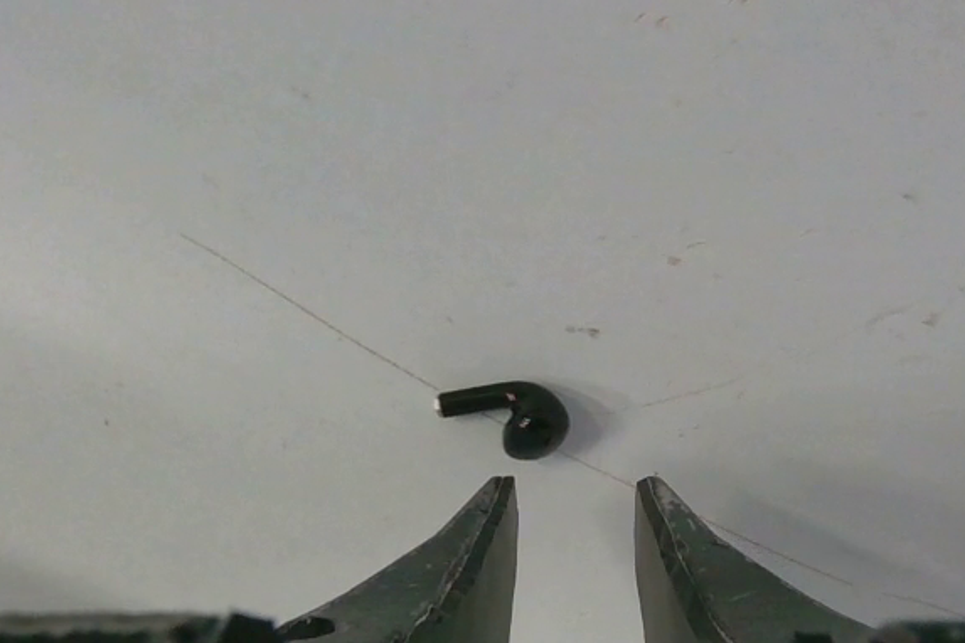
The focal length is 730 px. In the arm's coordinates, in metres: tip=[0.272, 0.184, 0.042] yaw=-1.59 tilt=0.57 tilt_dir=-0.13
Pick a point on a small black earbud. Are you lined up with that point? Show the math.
Small black earbud: at (521, 416)
Spot straight below the gripper: (567, 441)
Error right in the picture ~ -0.011 m
Error up in the picture ~ 0.007 m
Picture right, in the arm's axes = (cos(yaw), sin(yaw)) = (cos(-1.59), sin(-1.59)) = (-0.019, -1.000)
Picture up, in the arm's axes = (-sin(yaw), cos(yaw)) = (1.000, -0.019)
Move = error right * picture right + error up * picture up = -0.011 * (-0.019, -1.000) + 0.007 * (1.000, -0.019) = (0.007, 0.011) m
Target = tip + move = (0.272, 0.184) + (0.007, 0.011) = (0.279, 0.195) m
Distance to move = sqrt(0.007**2 + 0.011**2) = 0.013 m
Lined up (within 0.02 m)? 0.013 < 0.02, so yes
